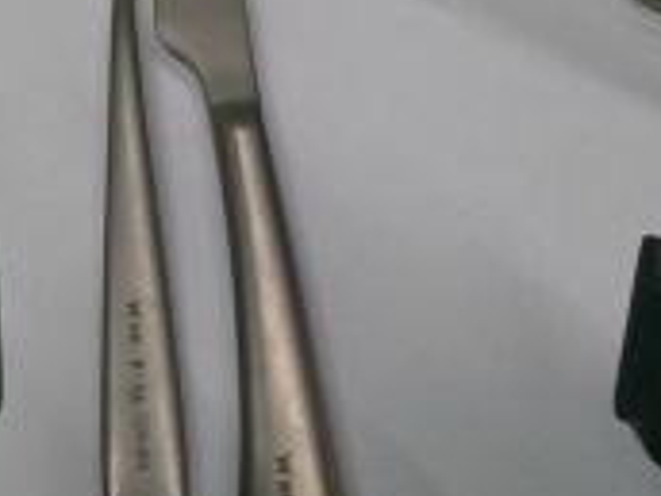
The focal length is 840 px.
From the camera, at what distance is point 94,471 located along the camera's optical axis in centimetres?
12.8

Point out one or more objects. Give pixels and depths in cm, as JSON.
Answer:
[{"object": "steel fork", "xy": [132, 232], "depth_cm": 15.3}]

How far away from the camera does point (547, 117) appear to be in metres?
0.176

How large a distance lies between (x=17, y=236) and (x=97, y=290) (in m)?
0.021

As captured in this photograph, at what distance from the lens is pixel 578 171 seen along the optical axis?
0.167 meters

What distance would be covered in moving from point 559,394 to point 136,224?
3.10 inches

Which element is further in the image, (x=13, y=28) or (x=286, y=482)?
(x=13, y=28)

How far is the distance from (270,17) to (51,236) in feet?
0.245

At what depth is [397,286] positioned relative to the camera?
0.150 m

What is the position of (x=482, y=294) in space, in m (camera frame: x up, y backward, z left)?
(-0.008, -0.150, -0.026)

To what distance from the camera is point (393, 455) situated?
13.3cm

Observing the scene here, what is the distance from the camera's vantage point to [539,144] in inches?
6.75

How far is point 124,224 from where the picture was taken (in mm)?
154

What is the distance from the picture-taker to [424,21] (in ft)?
0.630

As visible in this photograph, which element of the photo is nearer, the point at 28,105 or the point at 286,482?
the point at 286,482

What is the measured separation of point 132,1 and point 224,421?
4.18 inches

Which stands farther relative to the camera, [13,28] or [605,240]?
[13,28]

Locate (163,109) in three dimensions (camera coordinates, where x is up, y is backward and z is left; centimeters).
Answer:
(2.9, -17.3, 3.5)
